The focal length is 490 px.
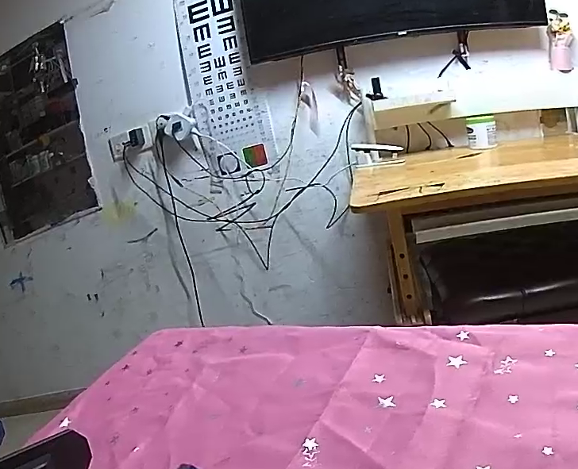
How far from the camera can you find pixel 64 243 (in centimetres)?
187.2

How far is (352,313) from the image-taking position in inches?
68.66

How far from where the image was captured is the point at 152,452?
1.048 ft

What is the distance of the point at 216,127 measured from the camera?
1654 mm

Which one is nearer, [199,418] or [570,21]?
[199,418]

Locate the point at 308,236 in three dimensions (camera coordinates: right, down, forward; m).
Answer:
(0.067, 0.009, 1.698)

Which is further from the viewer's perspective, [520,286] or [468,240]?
[468,240]

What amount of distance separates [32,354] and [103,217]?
81.8 centimetres

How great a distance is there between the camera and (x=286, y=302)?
5.822ft

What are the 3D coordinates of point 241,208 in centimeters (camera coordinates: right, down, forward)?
(-16.7, -9.4, 171.1)

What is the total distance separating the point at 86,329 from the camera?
196.1cm

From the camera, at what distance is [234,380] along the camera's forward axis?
1.285ft

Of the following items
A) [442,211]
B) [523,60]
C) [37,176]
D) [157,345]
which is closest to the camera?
[157,345]

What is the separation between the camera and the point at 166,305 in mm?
1863

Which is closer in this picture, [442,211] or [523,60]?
[442,211]

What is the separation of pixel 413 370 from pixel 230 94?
1.442m

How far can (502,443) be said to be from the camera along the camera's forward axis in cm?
23.4

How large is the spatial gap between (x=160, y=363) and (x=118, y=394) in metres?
0.057

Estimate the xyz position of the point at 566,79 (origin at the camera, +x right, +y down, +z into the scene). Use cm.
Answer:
(88.4, -56.8, 139.9)

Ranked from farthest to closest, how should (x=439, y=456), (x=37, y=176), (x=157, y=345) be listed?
(x=37, y=176)
(x=157, y=345)
(x=439, y=456)

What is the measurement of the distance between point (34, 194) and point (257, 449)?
189.9 cm

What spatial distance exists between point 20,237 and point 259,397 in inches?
76.53

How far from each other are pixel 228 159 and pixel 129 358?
4.062 feet
